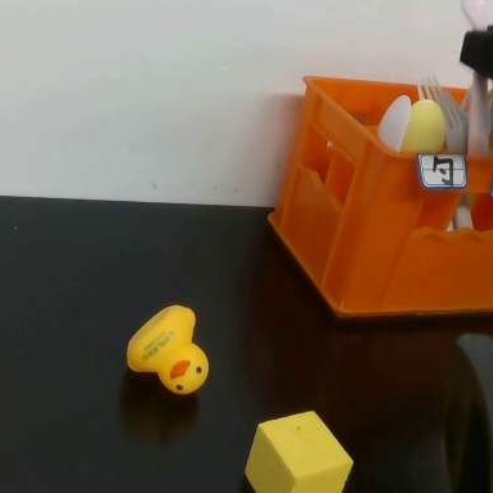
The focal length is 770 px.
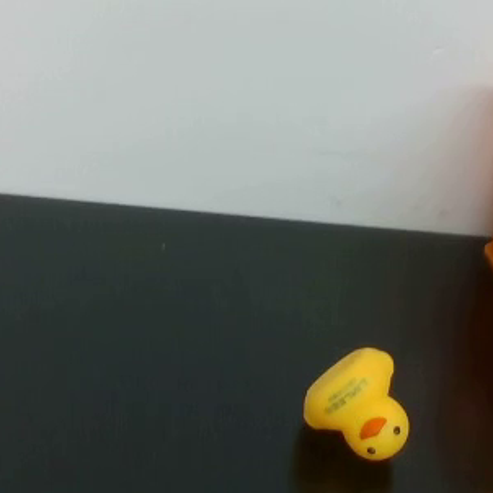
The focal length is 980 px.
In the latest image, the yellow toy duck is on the right.
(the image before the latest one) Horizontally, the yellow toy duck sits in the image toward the left.
